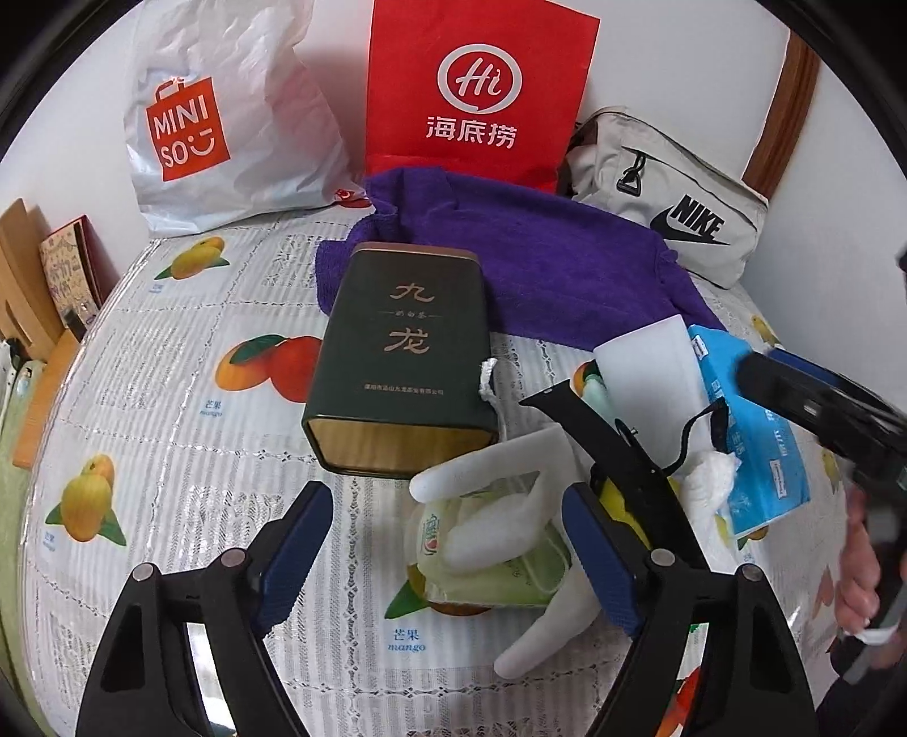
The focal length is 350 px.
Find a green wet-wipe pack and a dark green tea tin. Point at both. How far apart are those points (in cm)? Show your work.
Green wet-wipe pack: pixel (515, 581), depth ≈ 13.3 cm
Dark green tea tin: pixel (401, 356), depth ≈ 14.4 cm
Offset across the image ≈ 10.8 cm
Depth offset = 14.4 - 13.3 = 1.1 cm
Straight-line distance = √(offset across the image² + depth offset²) = √(10.8² + 1.1²) = 10.9 cm
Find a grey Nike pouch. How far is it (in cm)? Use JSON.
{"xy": [674, 205], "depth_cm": 32.7}
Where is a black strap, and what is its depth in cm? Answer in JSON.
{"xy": [611, 449], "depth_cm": 13.4}
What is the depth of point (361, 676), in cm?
11.7
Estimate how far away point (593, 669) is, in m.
0.127
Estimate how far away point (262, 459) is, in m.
0.171
